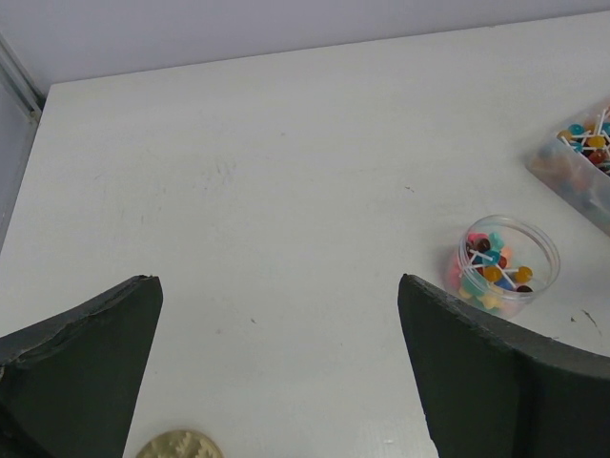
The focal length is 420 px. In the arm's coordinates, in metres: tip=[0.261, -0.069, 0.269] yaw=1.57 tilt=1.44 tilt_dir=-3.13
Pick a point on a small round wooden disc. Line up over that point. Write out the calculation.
Small round wooden disc: at (193, 439)
Where the gripper would land: (298, 408)
Gap right in the picture ≈ -0.091 m
Gap up in the picture ≈ -0.025 m
Picture right, in the arm's axes = (cos(yaw), sin(yaw)) = (cos(1.57), sin(1.57)) = (0.001, 1.000)
Picture up, in the arm's axes = (-sin(yaw), cos(yaw)) = (-1.000, 0.001)
Move = gap right · picture right + gap up · picture up = -0.091 · (0.001, 1.000) + (-0.025) · (-1.000, 0.001) = (0.025, -0.091) m
New position = tip + move = (0.261, -0.069) + (0.025, -0.091) = (0.286, -0.160) m
Length of the move = √(0.025² + (-0.091)²) = 0.094 m
Lined up already (within 0.02 m)? 0.094 ≥ 0.02, so no
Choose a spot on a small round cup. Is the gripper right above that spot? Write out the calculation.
Small round cup: at (503, 262)
Where the gripper would land: (298, 408)
Gap right in the picture ≈ 0.193 m
Gap up in the picture ≈ 0.116 m
Picture right, in the arm's axes = (cos(yaw), sin(yaw)) = (cos(1.57), sin(1.57)) = (0.001, 1.000)
Picture up, in the arm's axes = (-sin(yaw), cos(yaw)) = (-1.000, 0.001)
Move = gap right · picture right + gap up · picture up = 0.193 · (0.001, 1.000) + 0.116 · (-1.000, 0.001) = (-0.116, 0.193) m
New position = tip + move = (0.261, -0.069) + (-0.116, 0.193) = (0.145, 0.124) m
Length of the move = √((-0.116)² + 0.193²) = 0.225 m
Lined up (within 0.02 m)? 0.225 ≥ 0.02, so no
